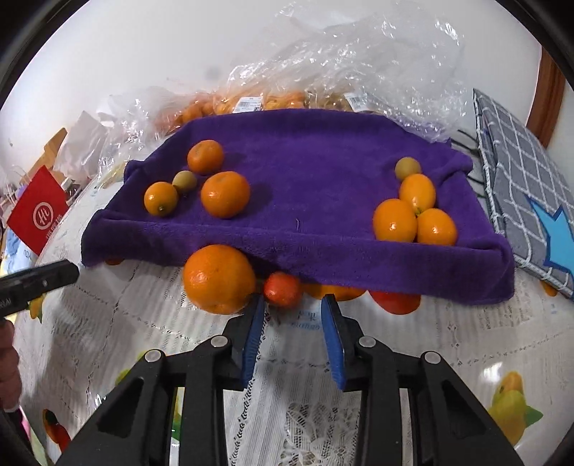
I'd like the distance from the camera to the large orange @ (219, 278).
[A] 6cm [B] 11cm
[B] 11cm
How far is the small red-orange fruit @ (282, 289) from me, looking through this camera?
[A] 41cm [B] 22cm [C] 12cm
[C] 12cm
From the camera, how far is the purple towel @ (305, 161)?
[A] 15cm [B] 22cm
[B] 22cm
